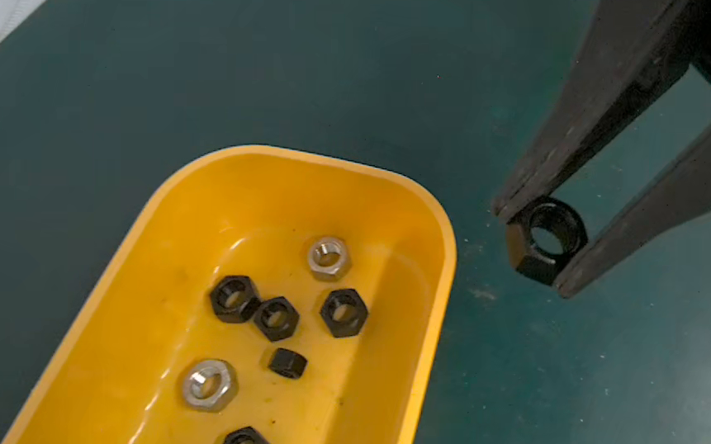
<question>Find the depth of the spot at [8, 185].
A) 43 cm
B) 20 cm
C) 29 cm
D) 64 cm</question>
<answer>A</answer>
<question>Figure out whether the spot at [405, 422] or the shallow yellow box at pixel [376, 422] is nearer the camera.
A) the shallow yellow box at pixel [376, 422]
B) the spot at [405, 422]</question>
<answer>B</answer>
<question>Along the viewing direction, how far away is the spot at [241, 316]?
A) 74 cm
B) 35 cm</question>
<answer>B</answer>
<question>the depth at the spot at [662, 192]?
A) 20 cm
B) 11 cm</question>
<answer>B</answer>
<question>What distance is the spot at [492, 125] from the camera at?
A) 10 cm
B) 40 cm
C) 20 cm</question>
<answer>B</answer>
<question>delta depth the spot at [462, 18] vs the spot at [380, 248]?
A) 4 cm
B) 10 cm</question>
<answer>B</answer>
